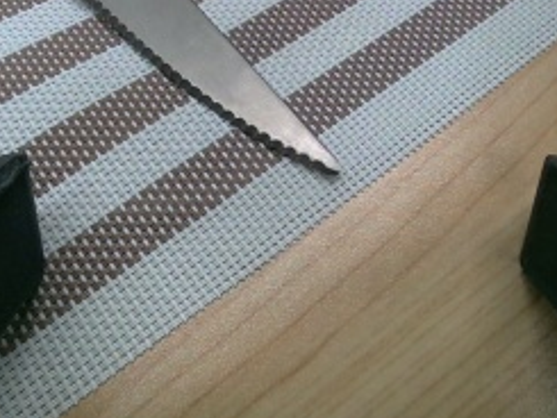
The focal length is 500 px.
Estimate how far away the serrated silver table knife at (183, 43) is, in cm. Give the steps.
Real size ≈ 1.7 cm
Edges: (158, 67), (208, 20)
Apparent size = √((208 - 158)² + (67 - 20)²) = 69 px
Distance = focal length · real size / apparent size = 500 · 1.7 / 69 = 12.3 cm
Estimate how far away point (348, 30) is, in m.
0.117
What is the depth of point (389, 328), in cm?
9.1
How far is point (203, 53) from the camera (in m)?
0.113
